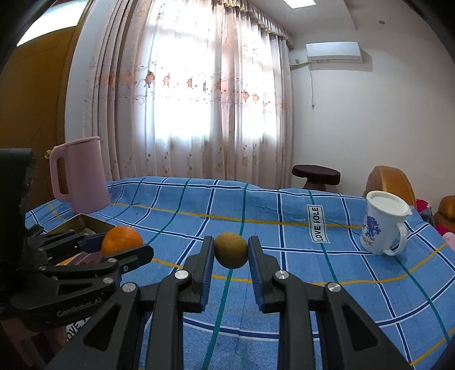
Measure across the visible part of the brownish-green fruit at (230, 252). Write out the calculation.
Real span ≈ 2.8 cm
Endpoints: (230, 232), (231, 269)
Span in pixels = √((231 − 230)² + (269 − 232)²) = 37 px
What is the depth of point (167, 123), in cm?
112.3
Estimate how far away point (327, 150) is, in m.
2.07
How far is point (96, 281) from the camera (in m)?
0.07
